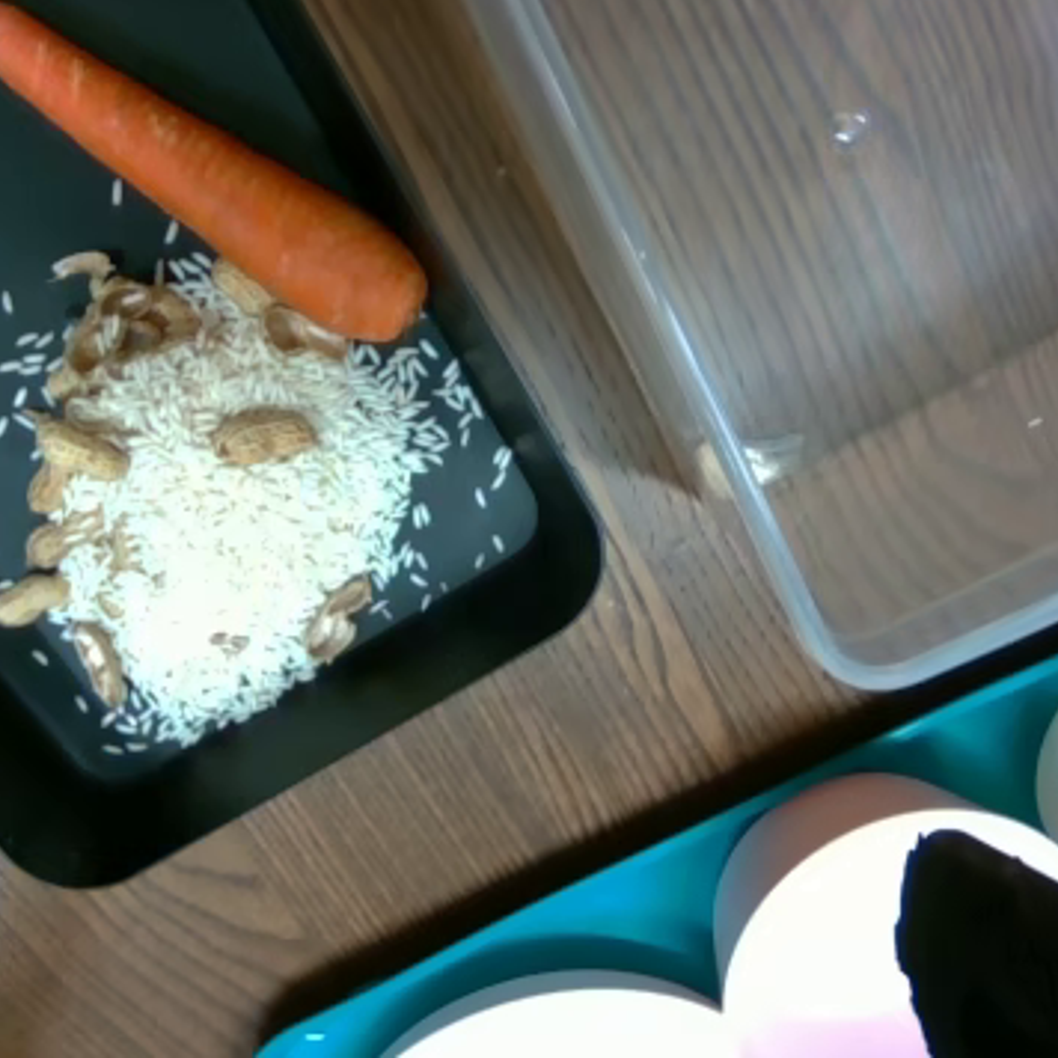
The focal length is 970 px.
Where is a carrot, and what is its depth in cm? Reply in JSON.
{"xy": [334, 265], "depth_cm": 23.8}
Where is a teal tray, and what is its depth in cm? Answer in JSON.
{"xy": [631, 922], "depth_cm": 33.5}
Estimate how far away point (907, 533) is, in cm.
30.7
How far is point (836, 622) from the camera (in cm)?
31.4
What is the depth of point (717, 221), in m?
0.273
